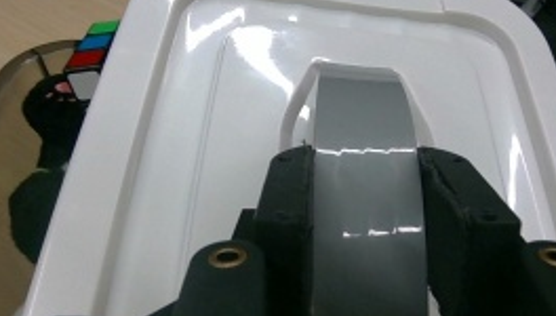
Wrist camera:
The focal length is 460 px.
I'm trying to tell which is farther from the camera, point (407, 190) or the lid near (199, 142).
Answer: The lid near (199, 142)
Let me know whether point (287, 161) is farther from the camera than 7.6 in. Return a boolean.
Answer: False
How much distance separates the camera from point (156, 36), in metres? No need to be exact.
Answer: Approx. 0.16 m
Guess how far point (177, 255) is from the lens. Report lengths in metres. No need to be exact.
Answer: Approx. 0.12 m
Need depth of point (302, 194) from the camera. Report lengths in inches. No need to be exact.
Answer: Approx. 3 in
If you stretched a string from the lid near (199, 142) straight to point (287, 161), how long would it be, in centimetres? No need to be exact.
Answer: Approx. 6 cm
